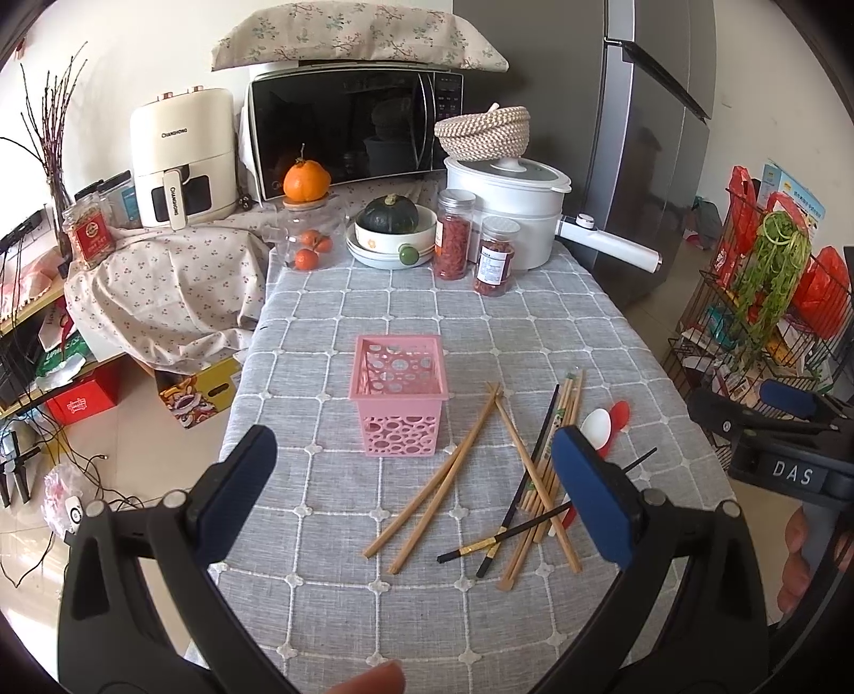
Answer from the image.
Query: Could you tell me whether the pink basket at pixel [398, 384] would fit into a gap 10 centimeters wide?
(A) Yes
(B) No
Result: A
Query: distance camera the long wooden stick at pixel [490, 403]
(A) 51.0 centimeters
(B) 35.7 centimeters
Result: B
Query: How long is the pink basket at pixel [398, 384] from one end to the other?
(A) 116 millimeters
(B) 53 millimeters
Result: A
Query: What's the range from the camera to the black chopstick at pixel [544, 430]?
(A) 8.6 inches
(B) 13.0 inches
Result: B
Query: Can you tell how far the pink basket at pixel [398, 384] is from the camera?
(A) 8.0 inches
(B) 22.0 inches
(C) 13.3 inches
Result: C
